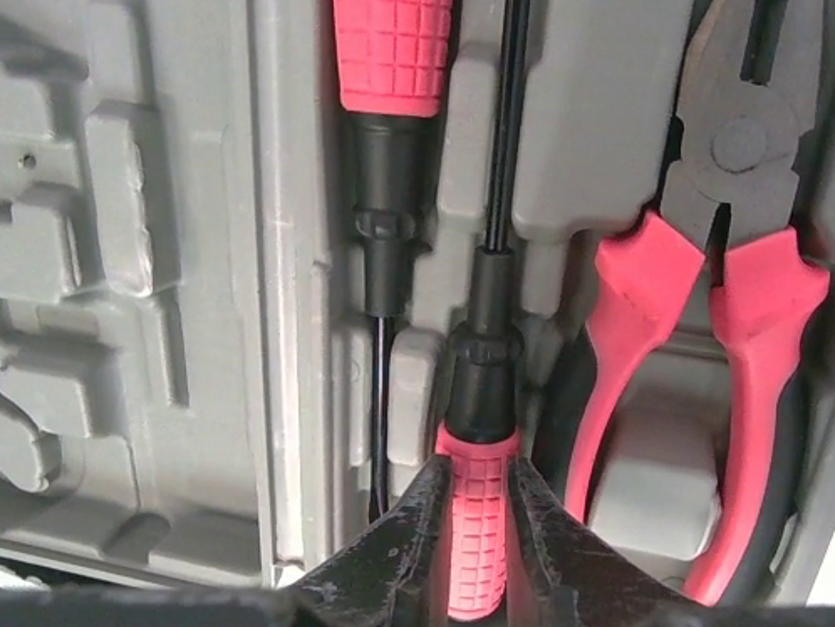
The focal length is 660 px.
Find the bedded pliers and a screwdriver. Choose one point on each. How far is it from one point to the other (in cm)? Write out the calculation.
Bedded pliers: pixel (752, 69), depth ≈ 11.2 cm
Screwdriver: pixel (389, 31), depth ≈ 11.6 cm
Gap across the image ≈ 6.4 cm
Depth gap = 11.6 - 11.2 = 0.4 cm
Total distance = √(gap across the image² + depth gap²) = √(6.4² + 0.4²) = 6.4 cm
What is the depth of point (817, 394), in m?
0.130
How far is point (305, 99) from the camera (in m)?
0.127
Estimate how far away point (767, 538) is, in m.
0.142
